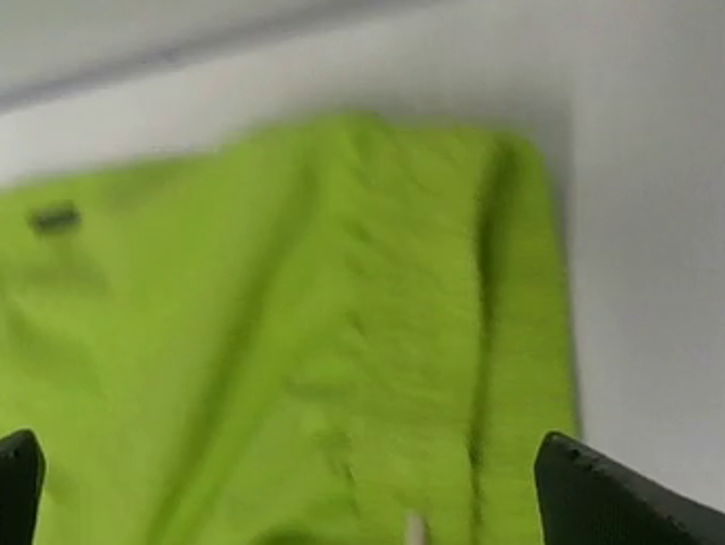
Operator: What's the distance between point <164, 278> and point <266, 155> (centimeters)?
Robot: roughly 8.4cm
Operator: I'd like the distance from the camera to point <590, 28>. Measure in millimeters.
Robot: roughly 312mm
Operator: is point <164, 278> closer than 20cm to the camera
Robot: no
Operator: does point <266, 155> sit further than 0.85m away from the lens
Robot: no
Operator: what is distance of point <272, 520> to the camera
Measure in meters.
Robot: roughly 0.340m
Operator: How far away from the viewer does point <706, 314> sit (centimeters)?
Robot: roughly 28.2cm
